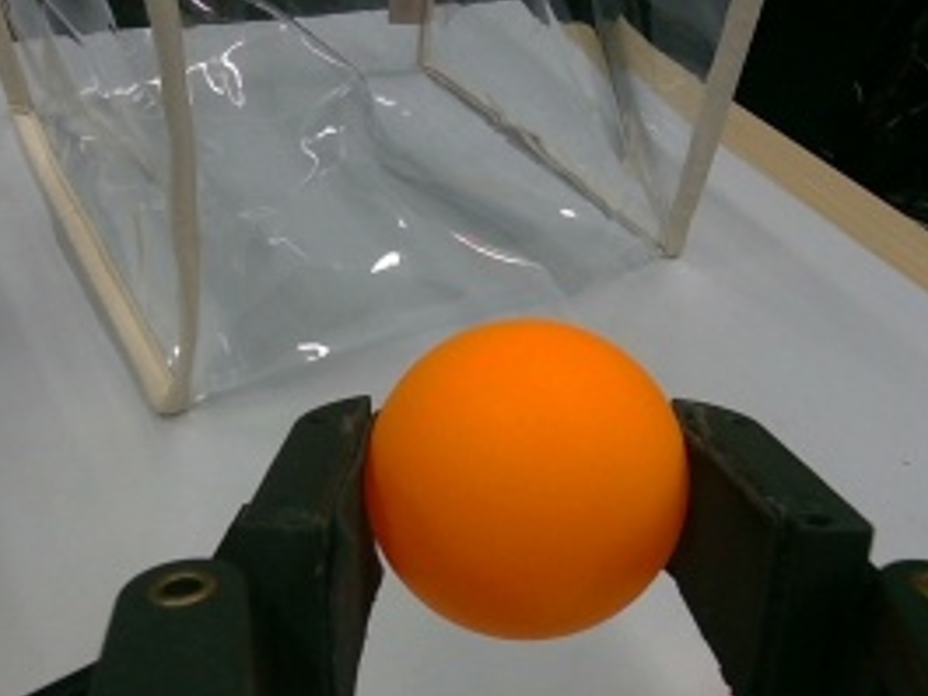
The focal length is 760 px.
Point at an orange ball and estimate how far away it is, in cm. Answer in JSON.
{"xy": [527, 480], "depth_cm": 7.8}
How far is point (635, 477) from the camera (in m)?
0.081
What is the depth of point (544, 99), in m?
0.428
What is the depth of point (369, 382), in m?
0.275
